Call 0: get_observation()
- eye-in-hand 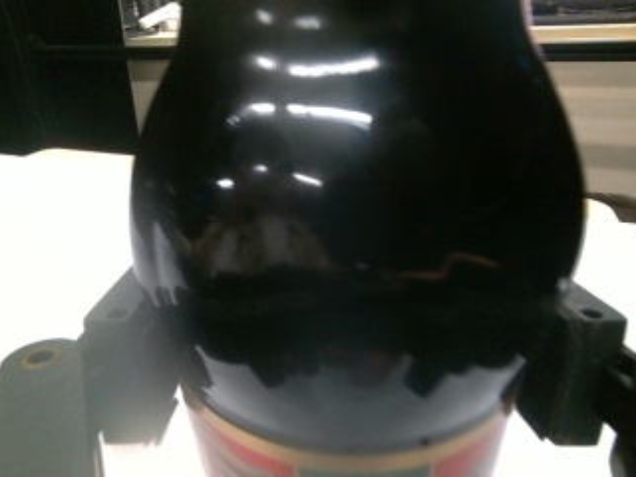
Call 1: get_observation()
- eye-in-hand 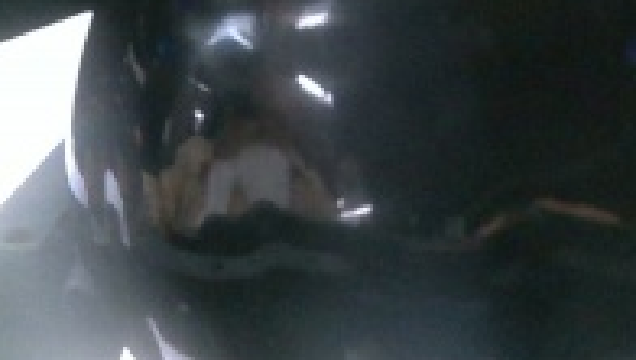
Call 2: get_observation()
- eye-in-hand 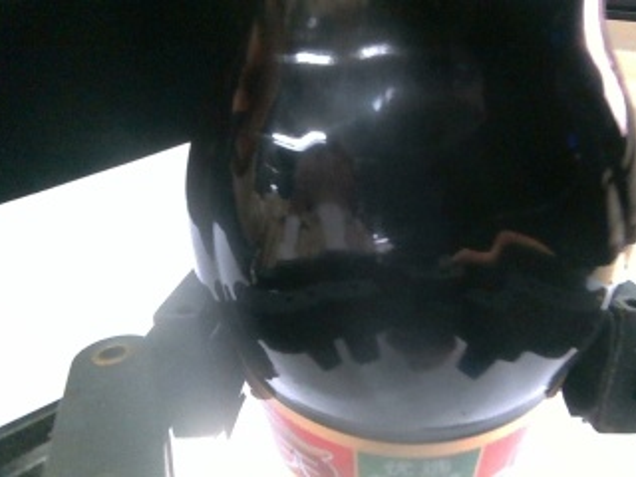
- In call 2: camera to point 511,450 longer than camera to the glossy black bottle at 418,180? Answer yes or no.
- yes
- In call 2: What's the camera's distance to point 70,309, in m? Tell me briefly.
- I'd say 0.276 metres.
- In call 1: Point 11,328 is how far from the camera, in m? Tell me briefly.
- 0.073 metres from the camera.
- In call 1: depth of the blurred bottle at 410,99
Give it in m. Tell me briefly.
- It's about 0.055 metres away.
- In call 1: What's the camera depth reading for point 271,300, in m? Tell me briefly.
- 0.063 metres from the camera.
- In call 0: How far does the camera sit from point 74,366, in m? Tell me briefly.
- Estimated at 0.060 metres.
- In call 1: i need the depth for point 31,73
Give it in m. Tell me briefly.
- It's about 0.412 metres away.
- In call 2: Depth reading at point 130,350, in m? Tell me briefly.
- I'd estimate 0.069 metres.
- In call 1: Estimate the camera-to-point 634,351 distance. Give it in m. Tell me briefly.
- I'd estimate 0.069 metres.
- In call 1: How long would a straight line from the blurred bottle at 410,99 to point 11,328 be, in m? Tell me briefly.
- approx 0.047 metres
